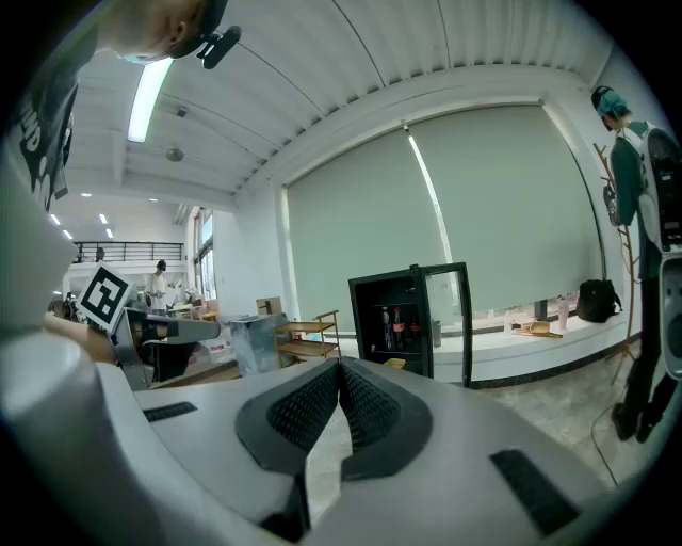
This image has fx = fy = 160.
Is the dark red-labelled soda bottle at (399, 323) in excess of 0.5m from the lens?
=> Yes
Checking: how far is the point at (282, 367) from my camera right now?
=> 165.5cm
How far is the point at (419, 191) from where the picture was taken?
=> 130.3cm
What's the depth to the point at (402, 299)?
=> 88.0cm
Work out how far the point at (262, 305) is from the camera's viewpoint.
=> 196.4cm
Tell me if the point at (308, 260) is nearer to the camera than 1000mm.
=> No
